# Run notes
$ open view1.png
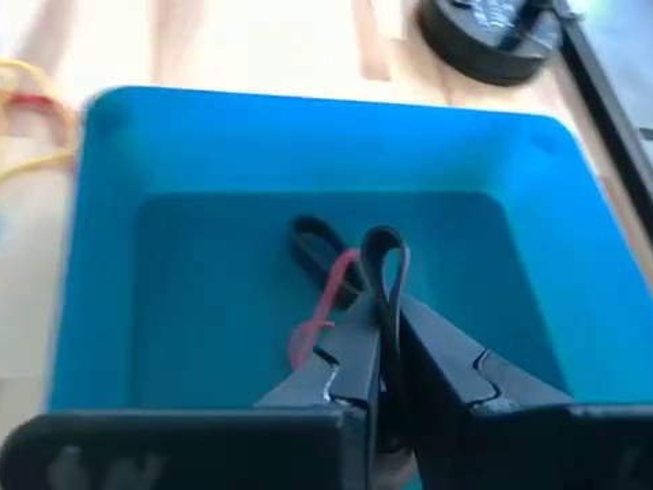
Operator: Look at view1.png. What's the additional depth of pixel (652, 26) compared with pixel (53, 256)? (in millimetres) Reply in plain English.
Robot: I'd say 2070 millimetres.
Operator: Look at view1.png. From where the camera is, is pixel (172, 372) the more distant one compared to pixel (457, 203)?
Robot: no
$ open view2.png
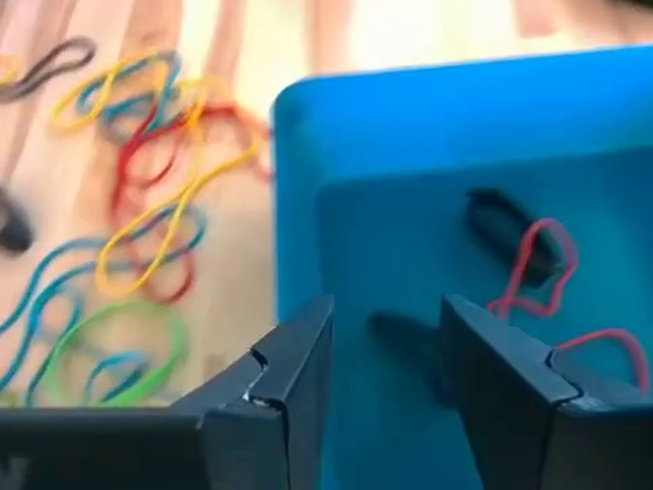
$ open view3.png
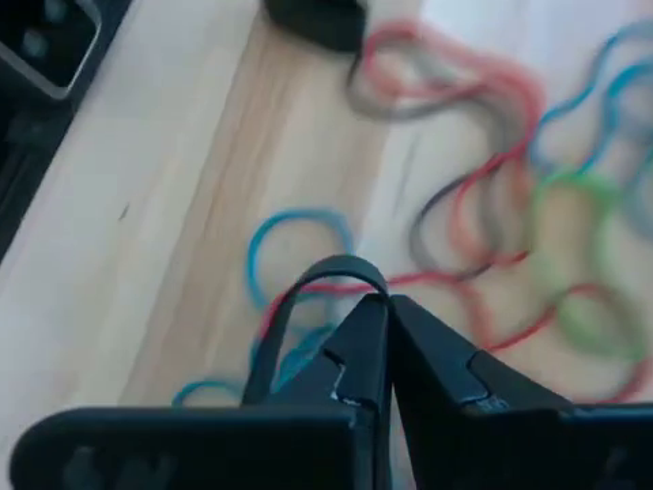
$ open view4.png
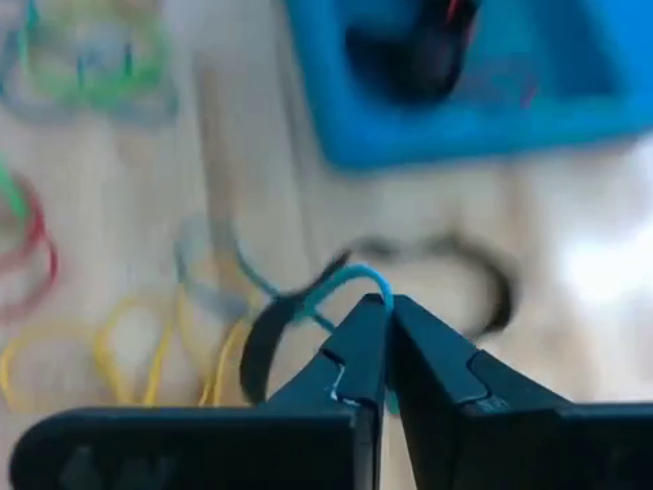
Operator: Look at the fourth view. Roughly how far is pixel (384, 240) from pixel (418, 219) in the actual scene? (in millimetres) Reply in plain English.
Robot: About 24 millimetres, straight-line.
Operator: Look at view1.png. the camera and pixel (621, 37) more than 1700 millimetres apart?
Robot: yes
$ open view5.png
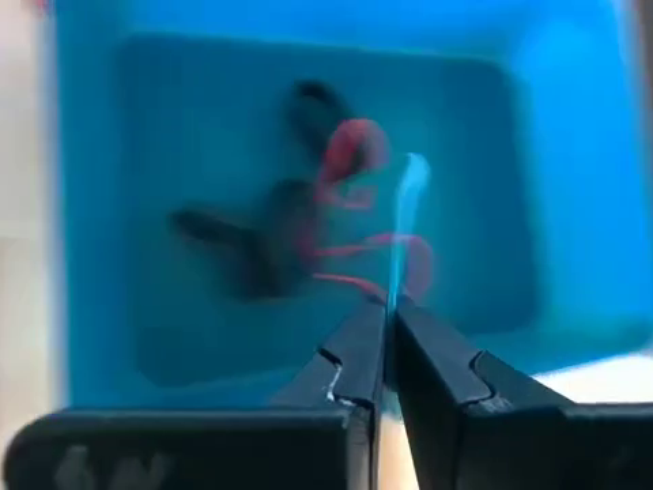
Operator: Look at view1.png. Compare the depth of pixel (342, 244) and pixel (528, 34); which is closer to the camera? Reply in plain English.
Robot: Looks like pixel (342, 244).
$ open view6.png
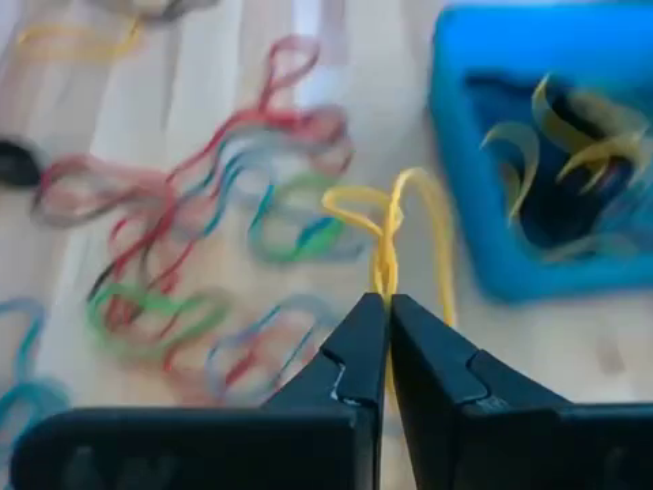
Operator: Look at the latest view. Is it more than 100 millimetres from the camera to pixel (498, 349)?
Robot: yes
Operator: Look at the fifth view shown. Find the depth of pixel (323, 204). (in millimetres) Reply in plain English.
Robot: The depth is 225 millimetres.
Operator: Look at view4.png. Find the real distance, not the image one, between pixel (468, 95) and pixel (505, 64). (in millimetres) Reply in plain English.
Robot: About 42 millimetres, straight-line.
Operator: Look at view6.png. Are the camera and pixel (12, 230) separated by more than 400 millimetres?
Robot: no
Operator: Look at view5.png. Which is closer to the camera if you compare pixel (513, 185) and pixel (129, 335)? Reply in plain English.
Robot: Closer: pixel (129, 335)
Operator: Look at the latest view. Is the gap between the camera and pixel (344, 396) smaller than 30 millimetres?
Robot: no
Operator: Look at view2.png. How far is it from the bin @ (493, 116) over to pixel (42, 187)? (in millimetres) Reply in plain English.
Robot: It's about 260 millimetres.
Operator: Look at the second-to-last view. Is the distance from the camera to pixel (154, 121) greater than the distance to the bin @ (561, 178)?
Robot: no
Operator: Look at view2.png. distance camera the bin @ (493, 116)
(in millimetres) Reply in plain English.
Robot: About 222 millimetres.
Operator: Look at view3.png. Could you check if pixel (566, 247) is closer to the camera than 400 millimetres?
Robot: yes
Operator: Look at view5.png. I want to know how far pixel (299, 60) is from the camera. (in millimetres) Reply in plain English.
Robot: About 233 millimetres from the camera.
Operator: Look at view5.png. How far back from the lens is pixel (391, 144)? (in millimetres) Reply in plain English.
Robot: 244 millimetres.
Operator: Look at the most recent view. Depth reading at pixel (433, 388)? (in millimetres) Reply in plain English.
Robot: Depth: 70 millimetres.
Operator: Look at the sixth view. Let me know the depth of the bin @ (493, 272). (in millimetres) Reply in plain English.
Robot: Roughly 227 millimetres from the viewpoint.
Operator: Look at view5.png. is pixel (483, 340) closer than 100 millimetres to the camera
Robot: no
